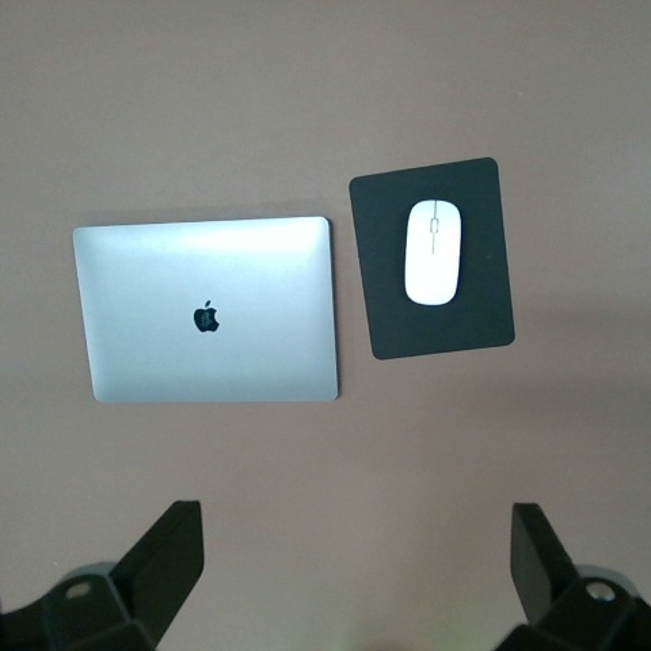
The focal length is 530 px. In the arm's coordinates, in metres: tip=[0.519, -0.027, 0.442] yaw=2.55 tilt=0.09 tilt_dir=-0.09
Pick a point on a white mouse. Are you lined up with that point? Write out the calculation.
White mouse: pixel (434, 220)
Spot straight below the gripper: (410, 334)
Gap right in the image ≈ 0.028 m
Gap up in the image ≈ 0.127 m
Image right, in the arm's axes = (cos(yaw), sin(yaw)) = (cos(2.55), sin(2.55)) = (-0.830, 0.558)
Image up, in the arm's axes = (-sin(yaw), cos(yaw)) = (-0.558, -0.830)
Move = gap right * image right + gap up * image up = 0.028 * (-0.830, 0.558) + 0.127 * (-0.558, -0.830) = (-0.094, -0.090) m
New position = tip + move = (0.519, -0.027) + (-0.094, -0.090) = (0.425, -0.117) m
Length of the move = sqrt((-0.094)^2 + (-0.090)^2) = 0.130 m
Lined up (within 0.02 m)? 0.130 >= 0.02, so no
